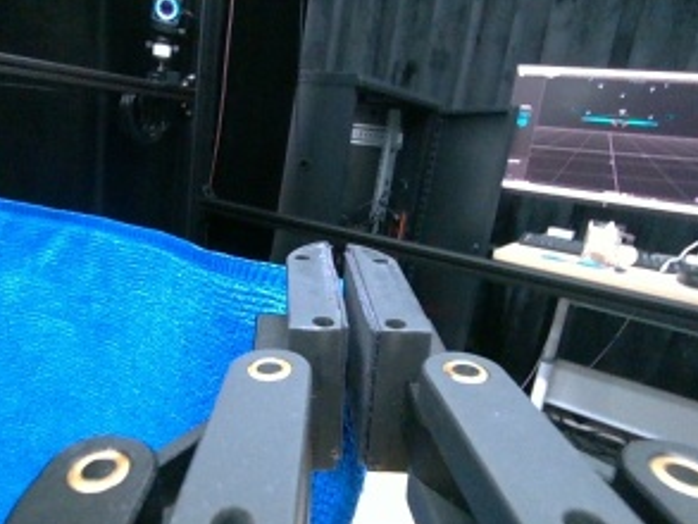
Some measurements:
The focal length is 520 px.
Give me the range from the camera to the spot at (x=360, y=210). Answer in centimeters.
Estimated at 219.0 centimeters.
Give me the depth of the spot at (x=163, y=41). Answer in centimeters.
I'd say 135.6 centimeters.
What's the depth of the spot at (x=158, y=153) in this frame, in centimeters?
It's 150.0 centimeters away.
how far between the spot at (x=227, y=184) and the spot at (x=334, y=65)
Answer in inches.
It comes to 40.5 inches.
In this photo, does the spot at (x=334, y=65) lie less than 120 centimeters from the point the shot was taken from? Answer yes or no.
No.
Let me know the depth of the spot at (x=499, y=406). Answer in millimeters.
Its depth is about 66 millimeters.
